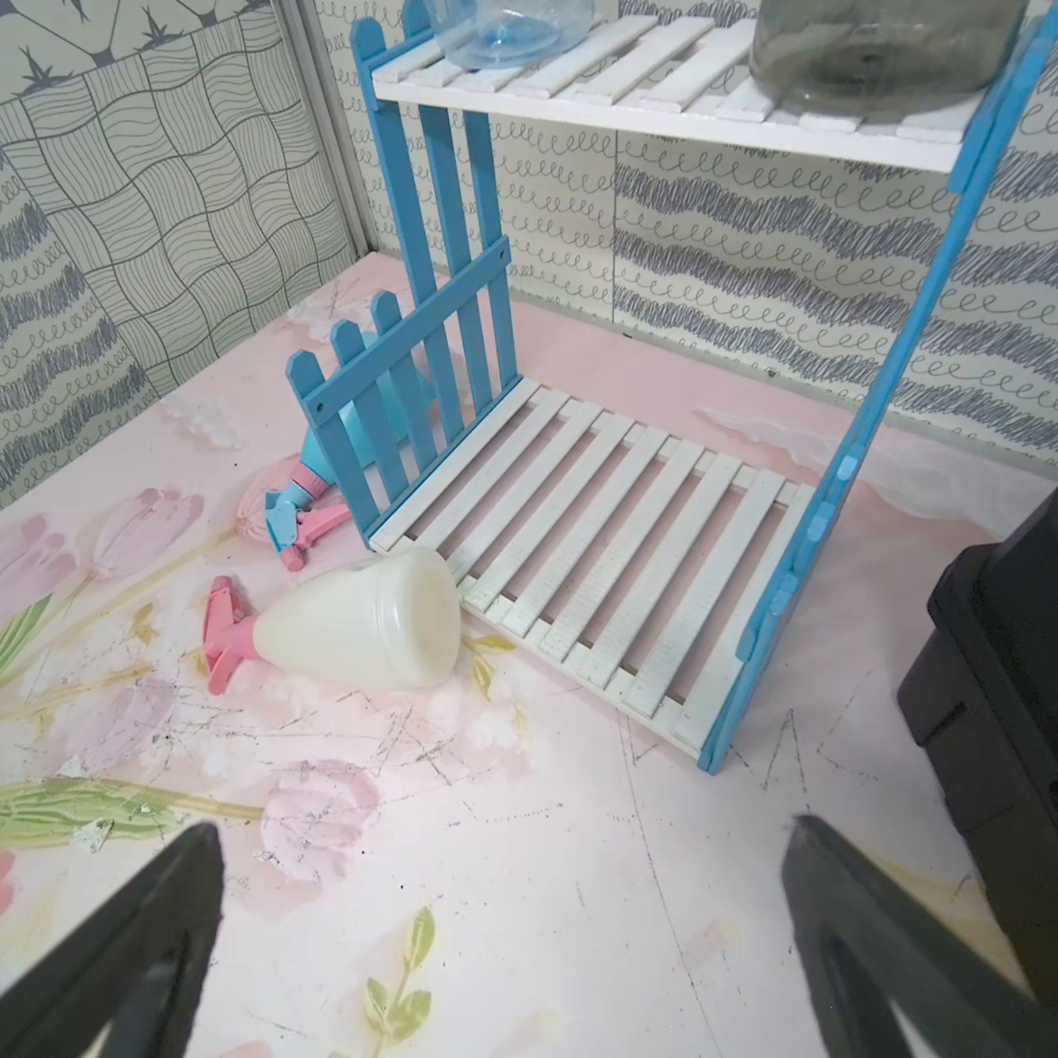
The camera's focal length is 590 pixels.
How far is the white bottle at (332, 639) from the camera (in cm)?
35.2
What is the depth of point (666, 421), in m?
0.523
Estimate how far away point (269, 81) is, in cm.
66.4
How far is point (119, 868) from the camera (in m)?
0.353
